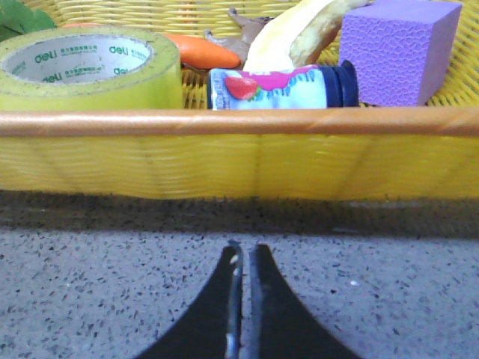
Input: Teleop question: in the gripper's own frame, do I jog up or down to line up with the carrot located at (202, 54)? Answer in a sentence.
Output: In gripper coordinates, pointing straight at the carrot located at (202, 54) requires the gripper to move up.
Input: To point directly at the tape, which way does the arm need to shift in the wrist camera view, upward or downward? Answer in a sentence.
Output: To point right at the tape, the image-frame shift for the gripper is up.
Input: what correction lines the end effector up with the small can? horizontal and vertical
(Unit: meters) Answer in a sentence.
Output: Lining up the fingers on the small can means moving them 0.037 m right and 0.045 m up.
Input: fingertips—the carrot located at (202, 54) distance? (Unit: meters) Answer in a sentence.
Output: From the end effector fingertips to the carrot located at (202, 54) it is 0.215 m.
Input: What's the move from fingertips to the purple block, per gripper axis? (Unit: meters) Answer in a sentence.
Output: Along the gripper's own axes, the purple block is offset from the fingertips by 0.101 m right, 0.066 m up and 0.150 m forward.
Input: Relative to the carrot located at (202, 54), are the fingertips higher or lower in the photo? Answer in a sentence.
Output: The fingertips are lower in the photo.
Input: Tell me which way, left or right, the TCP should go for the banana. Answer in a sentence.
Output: With respect to the fingers, the banana is located on the right.
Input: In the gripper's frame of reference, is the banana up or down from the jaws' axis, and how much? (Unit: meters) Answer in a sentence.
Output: Aligning the fingers with the banana, as seen in the wrist camera, takes a vertical move of 0.066 m up.
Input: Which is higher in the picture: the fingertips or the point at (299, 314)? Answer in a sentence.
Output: The fingertips are higher in the picture.
